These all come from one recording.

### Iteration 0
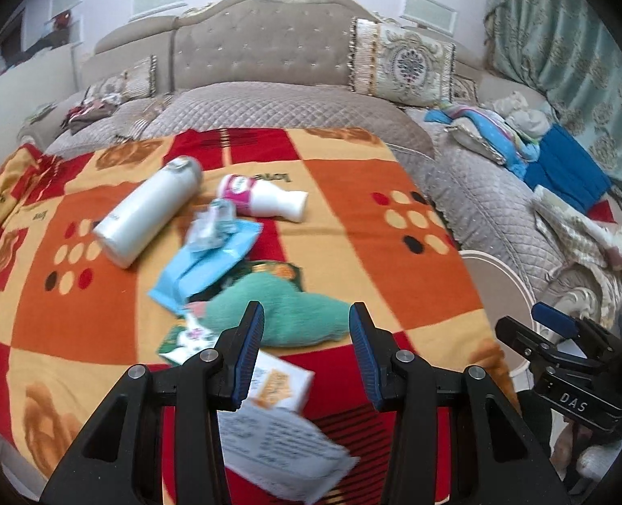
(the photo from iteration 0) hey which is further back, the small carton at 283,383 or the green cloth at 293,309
The green cloth

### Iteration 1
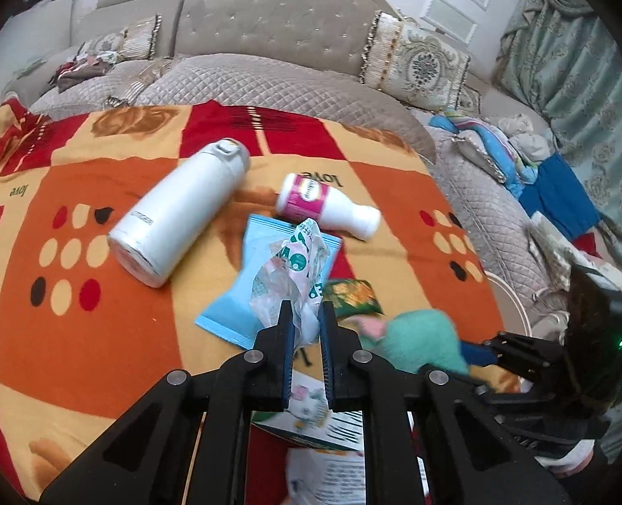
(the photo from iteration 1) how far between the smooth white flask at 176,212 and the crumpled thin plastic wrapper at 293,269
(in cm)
Approximately 11.9cm
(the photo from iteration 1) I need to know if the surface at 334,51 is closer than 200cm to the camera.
Yes

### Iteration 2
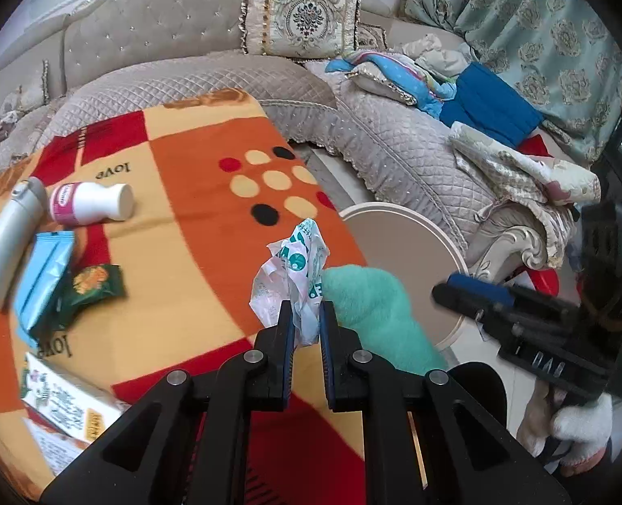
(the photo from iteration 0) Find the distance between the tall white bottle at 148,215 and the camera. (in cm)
Approximately 24.2cm

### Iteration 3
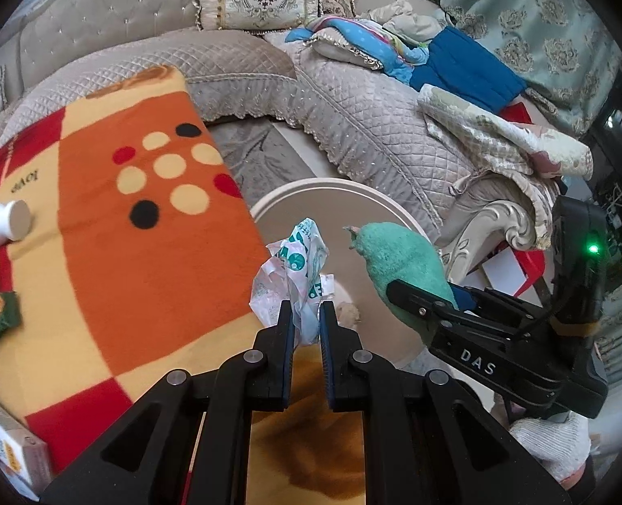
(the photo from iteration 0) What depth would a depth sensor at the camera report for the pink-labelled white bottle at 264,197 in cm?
Approximately 28.7cm
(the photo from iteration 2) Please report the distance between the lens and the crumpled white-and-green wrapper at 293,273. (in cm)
Approximately 12.2cm
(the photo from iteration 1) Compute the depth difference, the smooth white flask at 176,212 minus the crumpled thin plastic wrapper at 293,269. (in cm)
Approximately 5.3cm
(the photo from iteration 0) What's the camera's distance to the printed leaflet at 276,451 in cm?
Approximately 11.9cm
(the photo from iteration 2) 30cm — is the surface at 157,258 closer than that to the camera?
Yes
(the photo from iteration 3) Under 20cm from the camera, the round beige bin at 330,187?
No
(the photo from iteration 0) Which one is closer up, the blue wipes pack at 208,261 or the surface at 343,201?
The blue wipes pack at 208,261
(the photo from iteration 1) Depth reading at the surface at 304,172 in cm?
Approximately 33.1cm
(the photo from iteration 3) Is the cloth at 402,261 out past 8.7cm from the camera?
Yes
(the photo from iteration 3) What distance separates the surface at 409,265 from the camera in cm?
Approximately 17.2cm
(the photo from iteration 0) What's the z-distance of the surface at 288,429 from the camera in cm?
Approximately 13.0cm
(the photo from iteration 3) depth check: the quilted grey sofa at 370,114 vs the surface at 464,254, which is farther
The quilted grey sofa at 370,114
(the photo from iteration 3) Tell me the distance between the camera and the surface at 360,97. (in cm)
Approximately 67.9cm
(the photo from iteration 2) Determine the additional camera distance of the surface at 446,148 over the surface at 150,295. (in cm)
Approximately 49.6cm
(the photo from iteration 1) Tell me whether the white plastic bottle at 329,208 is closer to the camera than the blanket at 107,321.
No
